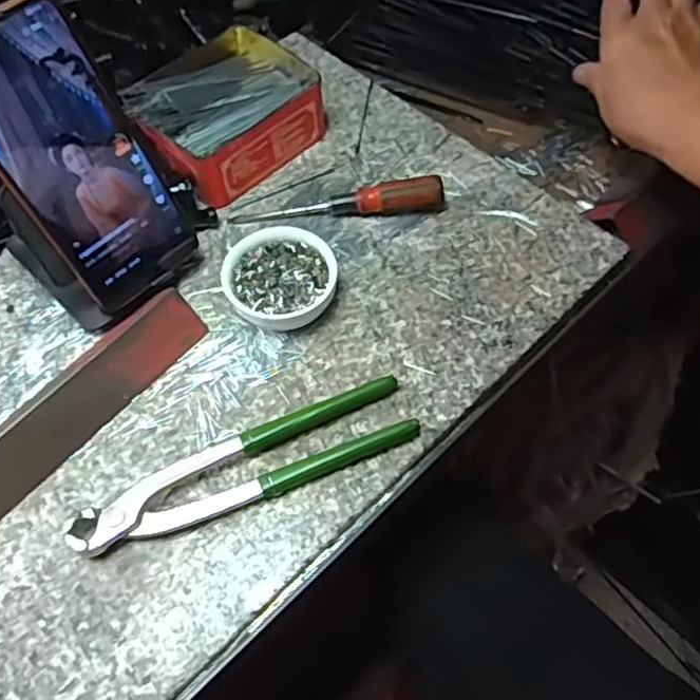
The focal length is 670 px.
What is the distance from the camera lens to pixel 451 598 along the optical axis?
0.527 m

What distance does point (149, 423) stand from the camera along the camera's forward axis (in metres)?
0.408

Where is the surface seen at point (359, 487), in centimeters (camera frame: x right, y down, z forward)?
(0.5, 7.9, 38.3)

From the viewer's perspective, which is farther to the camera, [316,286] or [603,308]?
[603,308]

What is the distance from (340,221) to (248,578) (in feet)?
0.850

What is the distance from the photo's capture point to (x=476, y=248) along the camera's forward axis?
473mm

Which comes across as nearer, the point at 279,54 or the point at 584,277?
the point at 584,277

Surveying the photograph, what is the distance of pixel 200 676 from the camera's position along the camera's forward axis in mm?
337

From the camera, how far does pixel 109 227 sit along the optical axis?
40.9cm

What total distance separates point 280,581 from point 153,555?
72 mm

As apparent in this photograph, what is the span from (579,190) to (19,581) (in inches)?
18.67

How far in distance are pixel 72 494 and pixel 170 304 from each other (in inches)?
5.13

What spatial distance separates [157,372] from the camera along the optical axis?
0.426m

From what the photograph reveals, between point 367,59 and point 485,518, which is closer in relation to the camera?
point 485,518

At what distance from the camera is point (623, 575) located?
1106 millimetres

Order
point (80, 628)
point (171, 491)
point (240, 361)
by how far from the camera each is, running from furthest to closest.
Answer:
point (240, 361) → point (171, 491) → point (80, 628)

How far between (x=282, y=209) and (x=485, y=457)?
57.5cm

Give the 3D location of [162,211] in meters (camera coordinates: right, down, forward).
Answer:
(-0.119, -0.087, 0.428)

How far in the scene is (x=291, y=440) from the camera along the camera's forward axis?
39.9cm

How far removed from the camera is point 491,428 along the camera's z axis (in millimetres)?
928

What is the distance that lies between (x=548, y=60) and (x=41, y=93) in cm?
38.4

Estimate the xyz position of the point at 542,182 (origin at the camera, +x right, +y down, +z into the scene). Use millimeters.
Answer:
(153, -134, 538)

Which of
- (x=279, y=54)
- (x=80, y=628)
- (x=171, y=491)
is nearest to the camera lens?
(x=80, y=628)
